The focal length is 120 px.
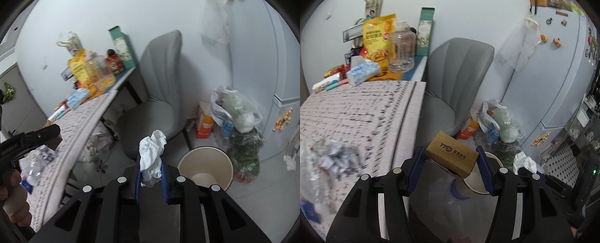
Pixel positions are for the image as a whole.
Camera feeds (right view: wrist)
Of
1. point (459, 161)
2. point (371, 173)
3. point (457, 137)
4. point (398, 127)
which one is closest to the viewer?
point (459, 161)

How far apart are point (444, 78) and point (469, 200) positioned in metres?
0.946

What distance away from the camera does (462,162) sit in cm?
10.1

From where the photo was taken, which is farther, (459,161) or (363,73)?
(363,73)

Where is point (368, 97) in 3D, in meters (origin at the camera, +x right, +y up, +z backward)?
(-0.253, 0.075, -0.288)

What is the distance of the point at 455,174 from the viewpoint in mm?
106

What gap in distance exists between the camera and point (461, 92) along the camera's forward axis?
641 mm

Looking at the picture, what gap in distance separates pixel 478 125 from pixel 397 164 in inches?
35.61

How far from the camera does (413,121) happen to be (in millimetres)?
258

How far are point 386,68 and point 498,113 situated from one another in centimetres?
81.1

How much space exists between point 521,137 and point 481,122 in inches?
14.83

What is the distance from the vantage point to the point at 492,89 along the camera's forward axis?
39.12 inches

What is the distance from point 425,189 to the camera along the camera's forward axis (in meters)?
0.765

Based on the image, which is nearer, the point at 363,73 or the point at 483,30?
the point at 363,73

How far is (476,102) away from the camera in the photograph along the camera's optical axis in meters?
1.085

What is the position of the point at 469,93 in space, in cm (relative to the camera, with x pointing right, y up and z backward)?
(9.2, 13.3, -53.2)

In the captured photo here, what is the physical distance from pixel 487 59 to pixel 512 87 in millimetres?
565

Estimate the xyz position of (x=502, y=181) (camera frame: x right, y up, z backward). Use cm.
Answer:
(3.6, -4.1, -6.5)

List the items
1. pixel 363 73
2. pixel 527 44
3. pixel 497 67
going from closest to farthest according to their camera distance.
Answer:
pixel 363 73 → pixel 527 44 → pixel 497 67

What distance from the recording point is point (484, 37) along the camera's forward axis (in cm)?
65.6

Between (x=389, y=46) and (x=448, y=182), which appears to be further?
(x=448, y=182)

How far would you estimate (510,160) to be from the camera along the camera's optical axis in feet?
2.470

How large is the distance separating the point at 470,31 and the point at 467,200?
4.153 feet
